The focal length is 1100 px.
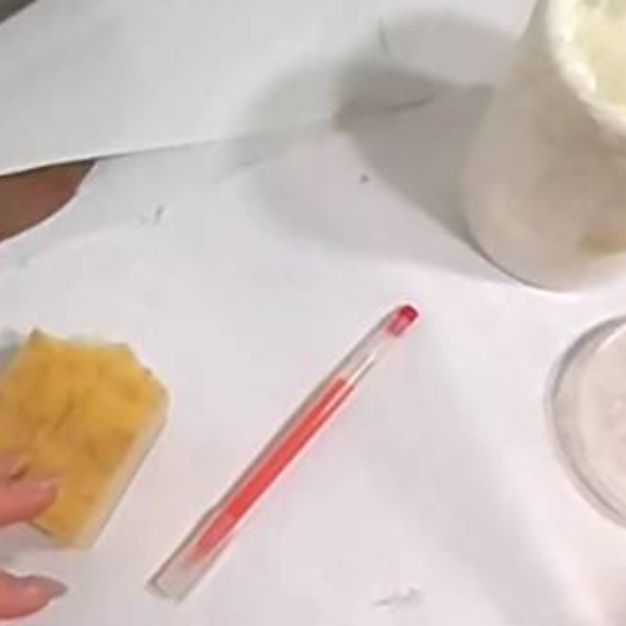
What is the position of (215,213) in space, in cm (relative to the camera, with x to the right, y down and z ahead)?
(-4.1, -4.1, 45.4)

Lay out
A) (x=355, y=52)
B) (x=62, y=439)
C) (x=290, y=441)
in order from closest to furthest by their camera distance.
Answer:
(x=62, y=439), (x=290, y=441), (x=355, y=52)

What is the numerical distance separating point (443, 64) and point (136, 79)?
5.25 inches

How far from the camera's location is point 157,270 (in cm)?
44.5

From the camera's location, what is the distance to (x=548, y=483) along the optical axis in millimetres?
434

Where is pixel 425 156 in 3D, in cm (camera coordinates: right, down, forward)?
(4.8, -6.7, 46.7)

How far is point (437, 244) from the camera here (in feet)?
1.48

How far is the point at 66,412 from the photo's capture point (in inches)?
15.28

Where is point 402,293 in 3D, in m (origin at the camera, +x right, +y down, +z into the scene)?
(0.036, -0.008, 0.442)

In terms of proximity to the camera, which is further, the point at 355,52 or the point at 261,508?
the point at 355,52

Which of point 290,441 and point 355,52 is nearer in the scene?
point 290,441

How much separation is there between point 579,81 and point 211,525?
21.1 cm

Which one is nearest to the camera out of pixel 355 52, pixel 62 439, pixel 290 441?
pixel 62 439

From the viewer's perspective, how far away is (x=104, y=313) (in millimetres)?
438

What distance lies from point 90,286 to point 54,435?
76 mm

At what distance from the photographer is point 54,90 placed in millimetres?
463

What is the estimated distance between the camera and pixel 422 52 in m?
0.48

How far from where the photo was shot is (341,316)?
0.44m

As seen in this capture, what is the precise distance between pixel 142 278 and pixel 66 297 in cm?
3.2

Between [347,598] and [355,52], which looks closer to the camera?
[347,598]

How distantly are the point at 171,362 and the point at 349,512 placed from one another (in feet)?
0.29

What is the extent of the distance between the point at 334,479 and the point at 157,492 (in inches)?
2.66

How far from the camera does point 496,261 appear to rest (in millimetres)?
454
